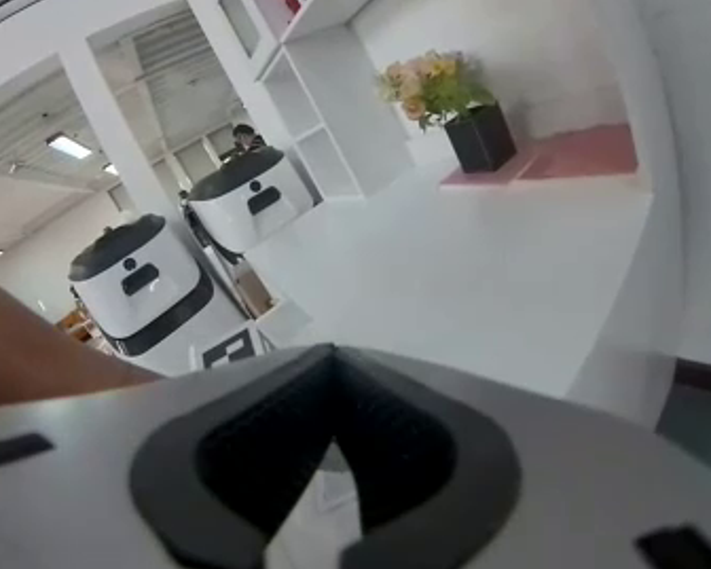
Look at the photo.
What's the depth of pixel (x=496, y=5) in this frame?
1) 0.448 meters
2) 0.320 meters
1
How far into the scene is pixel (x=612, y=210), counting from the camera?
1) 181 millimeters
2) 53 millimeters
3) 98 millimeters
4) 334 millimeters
4
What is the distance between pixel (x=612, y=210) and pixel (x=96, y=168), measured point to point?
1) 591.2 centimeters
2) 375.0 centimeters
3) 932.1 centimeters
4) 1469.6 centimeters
1
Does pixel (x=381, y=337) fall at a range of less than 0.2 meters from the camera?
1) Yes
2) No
2
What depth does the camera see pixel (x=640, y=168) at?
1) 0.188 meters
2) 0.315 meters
2
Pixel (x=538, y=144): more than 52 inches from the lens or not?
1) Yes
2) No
2
